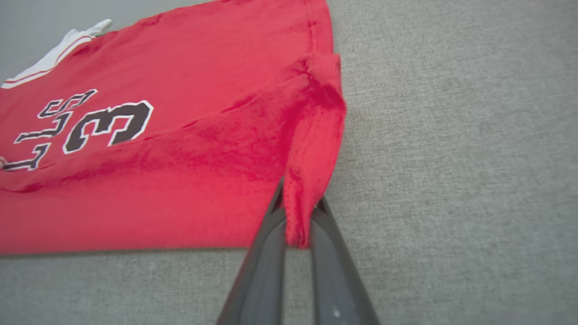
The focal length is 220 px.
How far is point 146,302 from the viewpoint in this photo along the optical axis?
0.370 feet

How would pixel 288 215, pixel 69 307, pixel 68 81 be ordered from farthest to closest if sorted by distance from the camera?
pixel 68 81 > pixel 69 307 > pixel 288 215

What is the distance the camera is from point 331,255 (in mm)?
64

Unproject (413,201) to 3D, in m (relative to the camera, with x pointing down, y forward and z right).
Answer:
(0.019, 0.103, 0.059)

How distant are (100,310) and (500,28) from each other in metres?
0.30

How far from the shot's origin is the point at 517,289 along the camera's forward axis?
81 millimetres

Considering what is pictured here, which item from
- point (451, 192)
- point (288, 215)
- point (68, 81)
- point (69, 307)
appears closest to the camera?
point (288, 215)

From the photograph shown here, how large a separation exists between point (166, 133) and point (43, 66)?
0.26m

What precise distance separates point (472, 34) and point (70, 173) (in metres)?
0.29

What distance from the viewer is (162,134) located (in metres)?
0.13

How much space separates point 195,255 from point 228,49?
15.3cm

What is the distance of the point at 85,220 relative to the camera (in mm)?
131

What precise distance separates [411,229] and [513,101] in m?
0.09

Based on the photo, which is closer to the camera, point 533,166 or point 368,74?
point 533,166

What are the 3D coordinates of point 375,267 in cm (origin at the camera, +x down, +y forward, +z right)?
(4.6, 9.6, 3.8)

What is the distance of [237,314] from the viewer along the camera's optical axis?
0.170 feet

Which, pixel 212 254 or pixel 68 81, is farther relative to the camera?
pixel 68 81

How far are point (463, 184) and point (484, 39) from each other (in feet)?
0.35

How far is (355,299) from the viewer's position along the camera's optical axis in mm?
53

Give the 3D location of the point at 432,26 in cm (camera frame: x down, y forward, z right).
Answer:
(-9.6, 15.4, 10.2)

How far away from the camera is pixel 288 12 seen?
18.4 cm

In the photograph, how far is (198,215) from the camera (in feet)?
0.39

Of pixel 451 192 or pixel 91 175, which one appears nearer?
pixel 451 192
